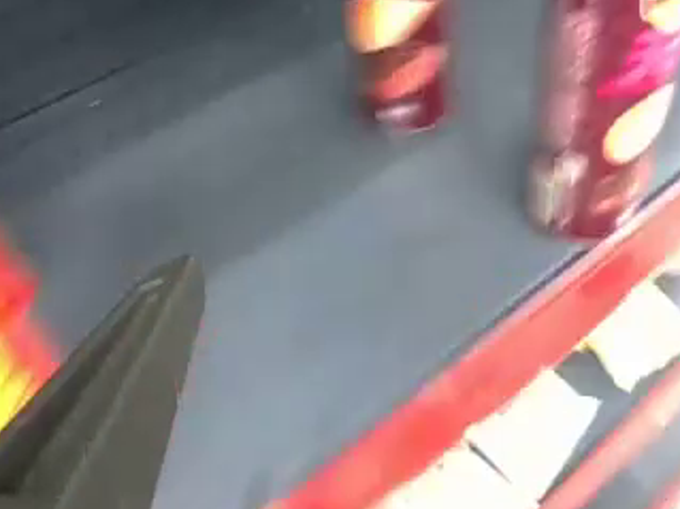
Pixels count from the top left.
Operator: Find the distance between the spot at pixel (92,216) and the camera.
[1] 12 in
[2] 18 in
Robot: 2
Operator: How much distance separates the camera from the spot at pixel (303,297)?
[1] 7 in
[2] 15 in
Robot: 2
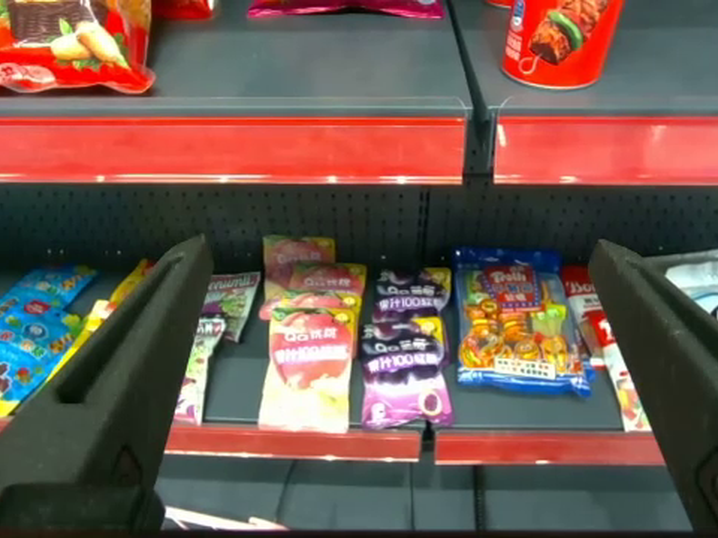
Operator: Find the distance between the spot at pixel (697,289) and the camera.
[1] 16 in
[2] 42 in
[3] 26 in
Robot: 3
Operator: How much distance separates the camera from the spot at pixel (611,413)?
[1] 16 in
[2] 11 in
[3] 23 in
Robot: 3
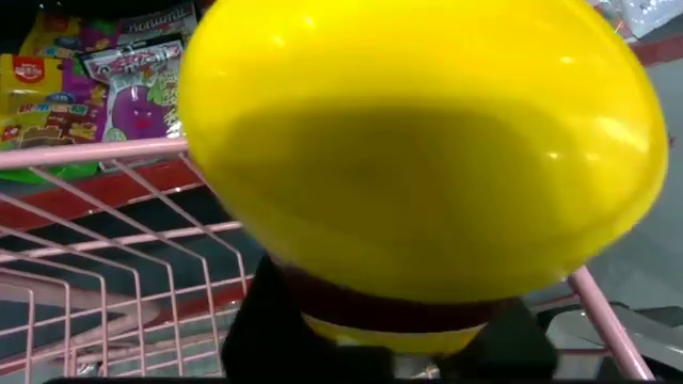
Operator: Find the distance between the spot at pixel (69,36) and the camera.
[1] 18 in
[2] 10 in
[3] 52 in
[4] 30 in
Robot: 1
Operator: How much distance separates the camera from the spot at pixel (156,126)?
[1] 5 in
[2] 29 in
[3] 16 in
[4] 9 in
Robot: 3
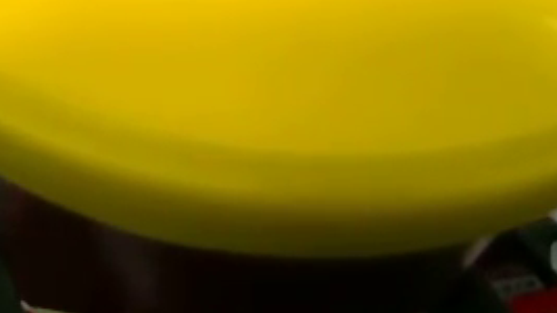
Operator: Find the distance between the spot at pixel (245,32) and the camera. Round it.
Robot: 2 in.
Operator: How much distance separates the camera from the spot at pixel (153,46)?
[1] 3 in
[2] 4 in
[3] 2 in
Robot: 3
